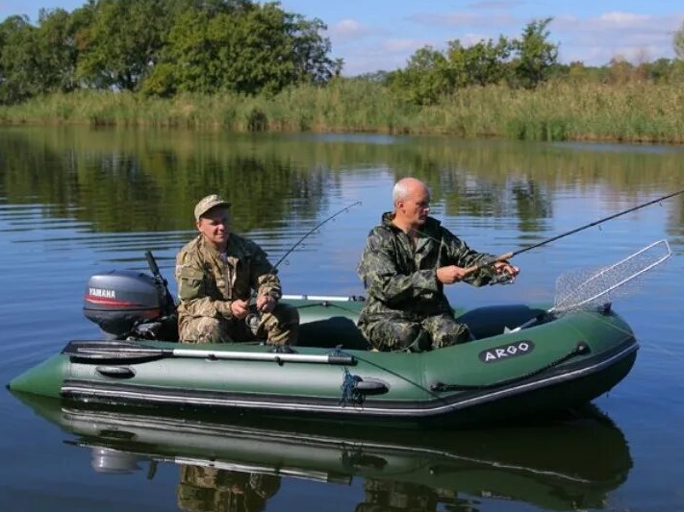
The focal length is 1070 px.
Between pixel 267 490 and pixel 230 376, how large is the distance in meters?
1.02

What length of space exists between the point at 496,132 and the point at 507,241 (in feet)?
68.5

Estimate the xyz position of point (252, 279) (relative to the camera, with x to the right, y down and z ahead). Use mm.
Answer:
(-540, 140, 6493)

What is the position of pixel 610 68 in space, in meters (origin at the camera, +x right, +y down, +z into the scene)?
(13.62, -9.52, 54.28)

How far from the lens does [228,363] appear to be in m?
6.00

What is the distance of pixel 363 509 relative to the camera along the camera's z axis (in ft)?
16.0

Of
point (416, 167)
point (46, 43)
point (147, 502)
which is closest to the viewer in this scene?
point (147, 502)

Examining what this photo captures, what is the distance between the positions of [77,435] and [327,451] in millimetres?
1409

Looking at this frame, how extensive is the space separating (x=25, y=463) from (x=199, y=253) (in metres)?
1.58

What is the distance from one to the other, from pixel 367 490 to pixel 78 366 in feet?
7.04

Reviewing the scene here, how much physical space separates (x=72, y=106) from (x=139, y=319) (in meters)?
42.1

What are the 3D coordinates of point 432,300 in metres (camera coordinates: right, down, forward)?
(0.51, 0.25, 6.05)

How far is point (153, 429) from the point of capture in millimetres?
6031

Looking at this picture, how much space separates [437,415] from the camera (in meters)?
5.72

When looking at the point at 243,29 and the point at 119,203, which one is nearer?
the point at 119,203

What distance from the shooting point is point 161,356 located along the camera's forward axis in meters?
6.12

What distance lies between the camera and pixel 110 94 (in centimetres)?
4830

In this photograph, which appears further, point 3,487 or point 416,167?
point 416,167

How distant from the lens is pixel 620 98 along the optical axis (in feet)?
99.4

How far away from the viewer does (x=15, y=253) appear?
11.4 metres

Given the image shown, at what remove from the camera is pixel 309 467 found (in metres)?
5.45

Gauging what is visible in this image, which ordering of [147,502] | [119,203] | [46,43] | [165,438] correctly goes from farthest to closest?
[46,43] → [119,203] → [165,438] → [147,502]

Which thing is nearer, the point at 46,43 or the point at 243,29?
the point at 243,29
